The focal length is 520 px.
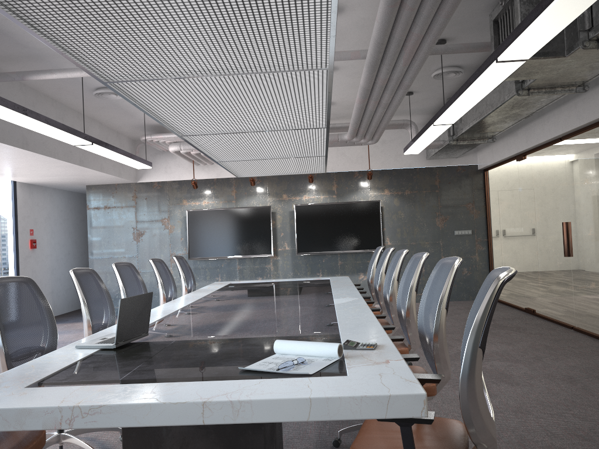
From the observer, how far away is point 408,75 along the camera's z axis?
4.92 meters

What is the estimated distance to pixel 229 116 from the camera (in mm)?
4121

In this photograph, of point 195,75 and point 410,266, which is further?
point 410,266

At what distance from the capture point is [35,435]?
2433 millimetres

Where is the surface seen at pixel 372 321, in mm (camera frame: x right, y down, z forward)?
(483, 640, 3411)

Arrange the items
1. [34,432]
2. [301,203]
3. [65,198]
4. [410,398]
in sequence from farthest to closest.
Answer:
1. [65,198]
2. [301,203]
3. [34,432]
4. [410,398]

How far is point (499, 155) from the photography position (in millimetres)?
8559

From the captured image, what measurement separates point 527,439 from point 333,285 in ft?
10.2

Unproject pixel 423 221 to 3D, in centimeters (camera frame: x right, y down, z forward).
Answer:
(233, -5, 975)

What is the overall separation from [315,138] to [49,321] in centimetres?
295

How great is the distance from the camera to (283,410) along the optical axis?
187 cm

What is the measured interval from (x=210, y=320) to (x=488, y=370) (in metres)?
2.72

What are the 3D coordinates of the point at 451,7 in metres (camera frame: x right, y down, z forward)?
(1.00, -1.43, 3.43)

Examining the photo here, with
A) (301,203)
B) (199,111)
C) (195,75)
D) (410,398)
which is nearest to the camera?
(410,398)

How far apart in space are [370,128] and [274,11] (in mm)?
5167

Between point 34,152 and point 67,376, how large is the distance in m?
4.94

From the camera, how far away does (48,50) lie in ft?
17.3

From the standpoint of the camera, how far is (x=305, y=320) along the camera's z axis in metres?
3.61

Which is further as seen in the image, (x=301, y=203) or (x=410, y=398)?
(x=301, y=203)

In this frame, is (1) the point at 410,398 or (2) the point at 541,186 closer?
(1) the point at 410,398

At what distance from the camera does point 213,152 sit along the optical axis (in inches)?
225

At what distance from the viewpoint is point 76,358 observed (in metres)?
2.71

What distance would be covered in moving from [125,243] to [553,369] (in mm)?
7784
